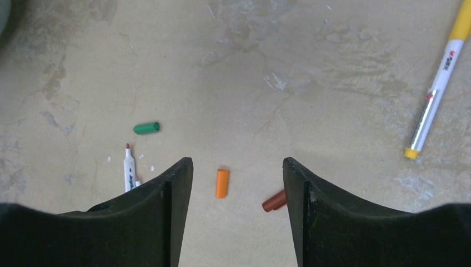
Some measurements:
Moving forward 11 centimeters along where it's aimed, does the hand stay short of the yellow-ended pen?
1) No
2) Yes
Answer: 1
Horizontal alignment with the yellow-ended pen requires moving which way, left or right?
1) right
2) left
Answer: 1
